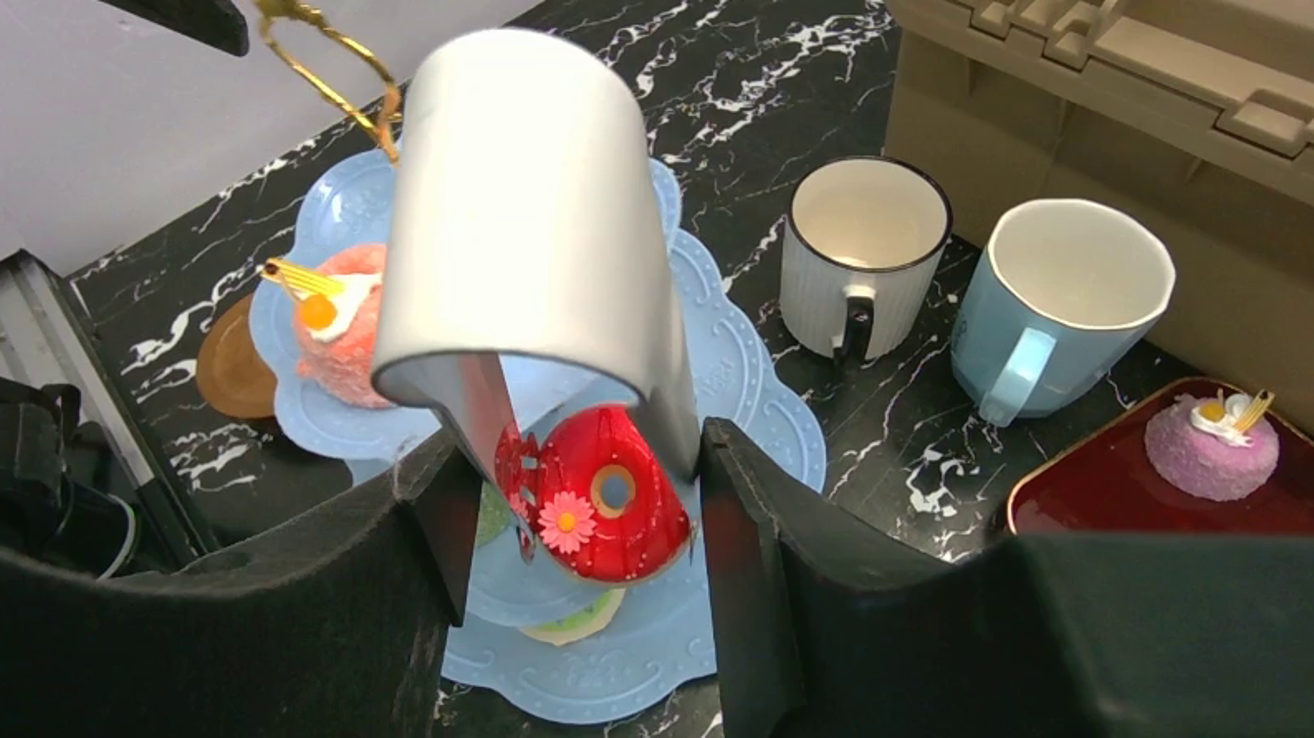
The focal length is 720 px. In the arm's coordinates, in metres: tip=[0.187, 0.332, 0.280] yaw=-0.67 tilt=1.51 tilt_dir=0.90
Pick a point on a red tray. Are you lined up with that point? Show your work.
Red tray: at (1098, 490)
Spot straight below the gripper: (590, 432)
Error right in the picture: about 0.235 m
Error up in the picture: about 0.090 m (measured parallel to the ground, though from here the point appears below the landing spot)
Picture right, in the arm's axes = (cos(yaw), sin(yaw)) = (cos(-0.67), sin(-0.67)) = (0.784, -0.621)
Picture up, in the arm's axes = (-sin(yaw), cos(yaw)) = (0.621, 0.784)
Move = error right * picture right + error up * picture up = 0.235 * (0.784, -0.621) + 0.090 * (0.621, 0.784) = (0.240, -0.075) m
Goal = tip + move = (0.187, 0.332) + (0.240, -0.075) = (0.427, 0.257) m
Distance to move = sqrt(0.240^2 + (-0.075)^2) = 0.251 m
Lined up (within 0.02 m)? 0.251 >= 0.02, so no
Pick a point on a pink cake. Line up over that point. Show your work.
Pink cake: at (1213, 469)
Spot straight below the gripper: (590, 432)
Error right in the picture: about 0.285 m
Error up in the picture: about 0.089 m (measured parallel to the ground, though from here the point appears below the landing spot)
Picture right, in the arm's axes = (cos(yaw), sin(yaw)) = (cos(-0.67), sin(-0.67)) = (0.784, -0.621)
Picture up, in the arm's axes = (-sin(yaw), cos(yaw)) = (0.621, 0.784)
Move = error right * picture right + error up * picture up = 0.285 * (0.784, -0.621) + 0.089 * (0.621, 0.784) = (0.279, -0.107) m
Goal = tip + move = (0.187, 0.332) + (0.279, -0.107) = (0.466, 0.225) m
Distance to move = sqrt(0.279^2 + (-0.107)^2) = 0.299 m
Lined up already (within 0.02 m)? 0.299 >= 0.02, so no
